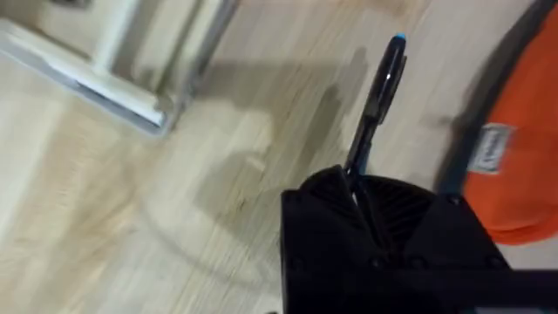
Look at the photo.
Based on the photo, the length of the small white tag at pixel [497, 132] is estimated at 3.9 cm.
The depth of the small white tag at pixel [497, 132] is 23.8 cm.
